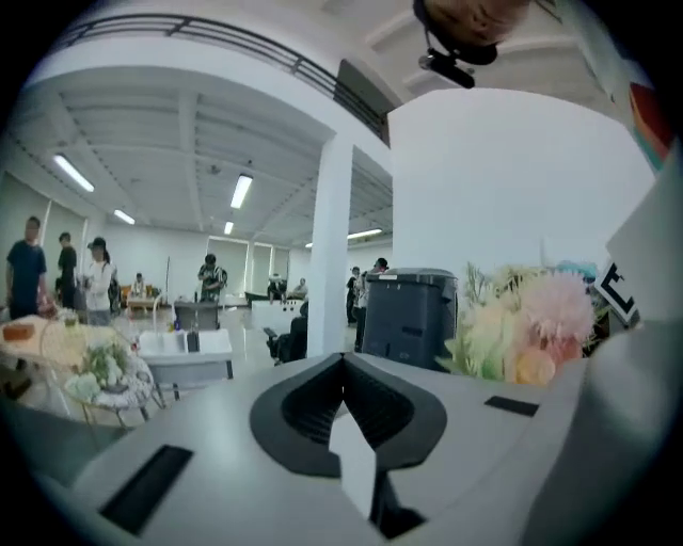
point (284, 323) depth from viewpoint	385 cm.
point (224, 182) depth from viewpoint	231 cm.
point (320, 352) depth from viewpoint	122 cm.
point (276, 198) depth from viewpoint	312 cm.
